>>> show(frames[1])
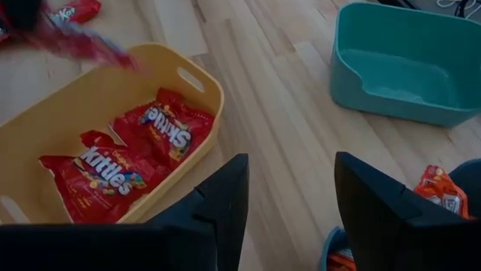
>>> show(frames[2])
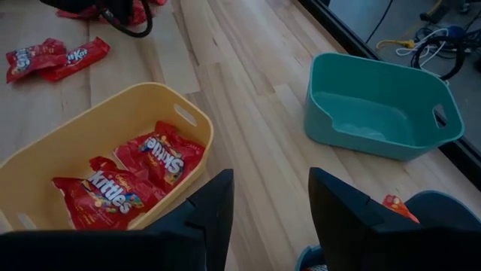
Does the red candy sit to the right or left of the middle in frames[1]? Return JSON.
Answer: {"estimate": "left"}
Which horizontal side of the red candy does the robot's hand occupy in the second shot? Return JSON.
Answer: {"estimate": "right"}
